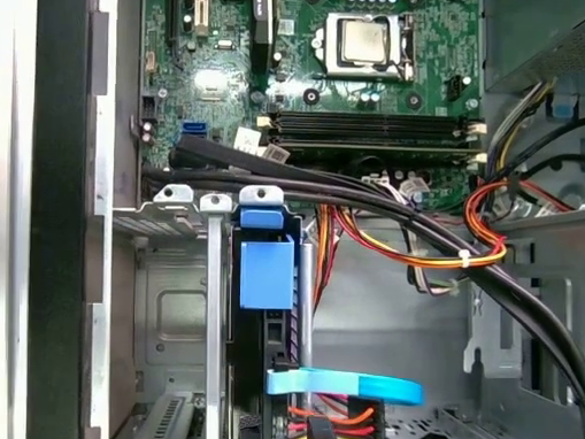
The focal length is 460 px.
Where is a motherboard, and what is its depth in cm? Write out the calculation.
Position in the image: (346, 74)
Opposite edges: (141, 91), (479, 91)
Size in the image = 479 - 141 = 338 px
True size ≈ 24.4 cm
Depth = focal length × true size / size in the image = 460 × 24.4 / 338 = 33.2 cm
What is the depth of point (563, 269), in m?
0.245
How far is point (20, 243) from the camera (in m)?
0.324
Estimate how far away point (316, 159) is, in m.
0.303
